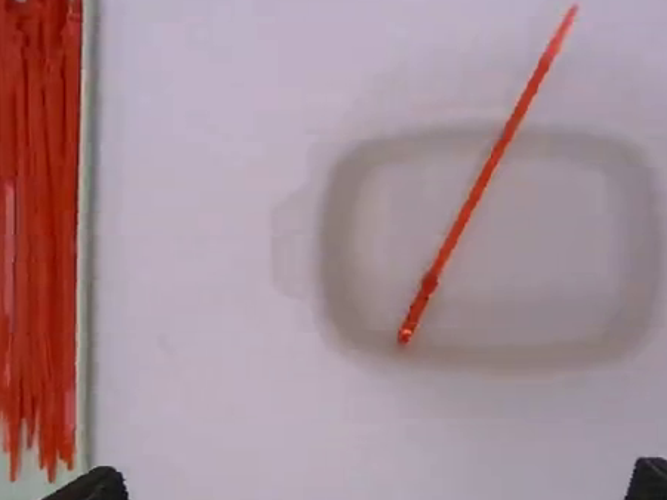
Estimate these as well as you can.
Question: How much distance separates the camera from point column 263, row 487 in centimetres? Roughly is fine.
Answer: 36 centimeters.

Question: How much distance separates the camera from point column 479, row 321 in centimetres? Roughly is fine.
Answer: 34 centimeters.

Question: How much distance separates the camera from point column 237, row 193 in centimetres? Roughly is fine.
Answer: 38 centimeters.

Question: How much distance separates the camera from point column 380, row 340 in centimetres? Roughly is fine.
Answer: 35 centimeters.

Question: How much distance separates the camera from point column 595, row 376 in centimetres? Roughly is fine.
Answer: 33 centimeters.

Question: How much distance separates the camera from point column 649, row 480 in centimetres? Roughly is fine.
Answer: 8 centimeters.

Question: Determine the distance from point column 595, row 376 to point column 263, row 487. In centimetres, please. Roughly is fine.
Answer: 22 centimeters.

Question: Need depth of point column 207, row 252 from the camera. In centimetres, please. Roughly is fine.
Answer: 38 centimeters.

